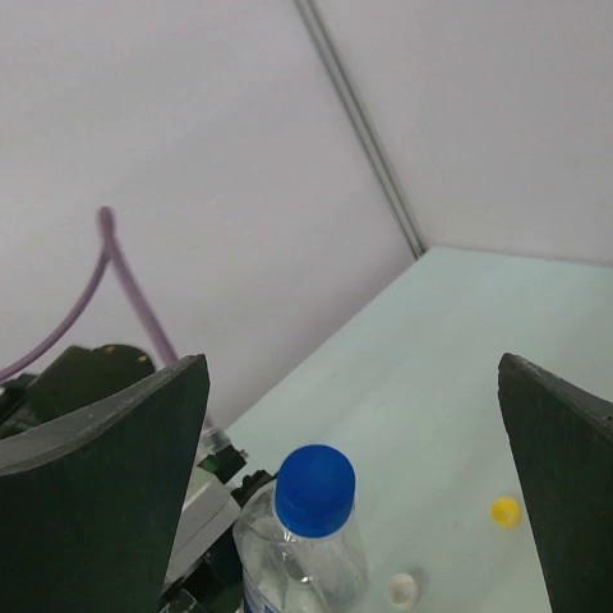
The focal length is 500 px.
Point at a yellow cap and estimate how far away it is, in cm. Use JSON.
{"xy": [505, 507], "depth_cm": 51.8}
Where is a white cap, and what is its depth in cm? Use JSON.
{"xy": [405, 590], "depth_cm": 50.2}
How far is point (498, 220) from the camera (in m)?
0.889
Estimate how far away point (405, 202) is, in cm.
105.6
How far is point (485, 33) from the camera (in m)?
0.670
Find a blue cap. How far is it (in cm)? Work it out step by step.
Pixel: (317, 478)
Edges: (314, 445), (314, 537)
Apparent size = 537 - 445 = 92 px
True size ≈ 3.3 cm
Distance from the camera = focal length * true size / apparent size = 500 * 3.3 / 92 = 17.9 cm
